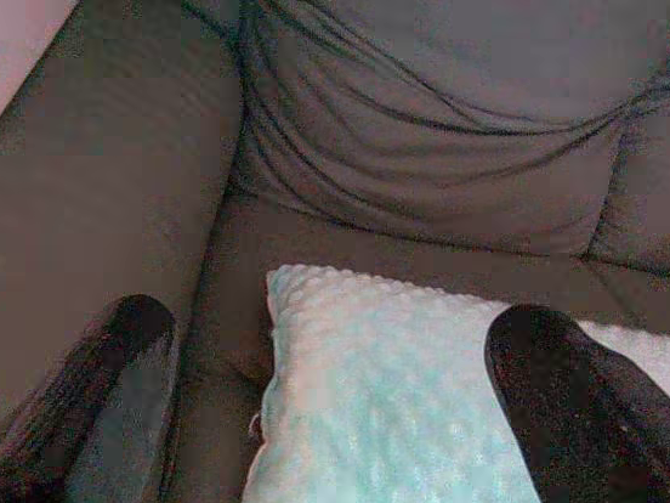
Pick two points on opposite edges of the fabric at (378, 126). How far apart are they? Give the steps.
Actual size ≈ 46.3 cm
Endpoints: (245, 126), (619, 126)
Size in pixels = 619 − 245 = 374 px
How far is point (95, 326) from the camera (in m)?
0.087
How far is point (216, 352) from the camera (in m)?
0.406
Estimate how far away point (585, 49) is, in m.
0.526
